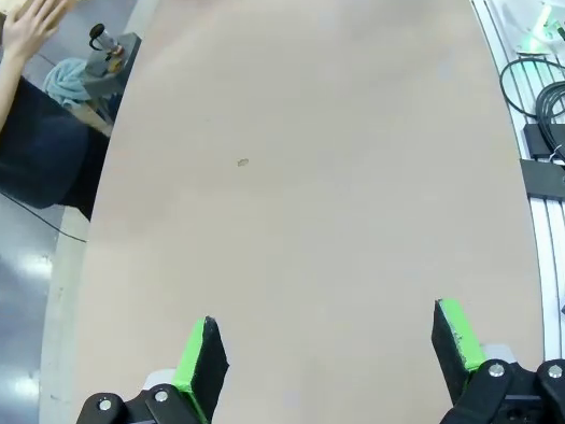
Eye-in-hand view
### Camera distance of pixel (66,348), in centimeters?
Close to 145.8 centimeters.

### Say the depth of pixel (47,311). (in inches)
The depth is 60.9 inches.

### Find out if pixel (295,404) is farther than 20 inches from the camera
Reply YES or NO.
NO

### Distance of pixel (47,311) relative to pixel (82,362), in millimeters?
That's roughly 1382 millimeters.

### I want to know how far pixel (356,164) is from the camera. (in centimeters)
I'd estimate 46.8 centimeters.

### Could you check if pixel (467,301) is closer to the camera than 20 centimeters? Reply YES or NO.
NO

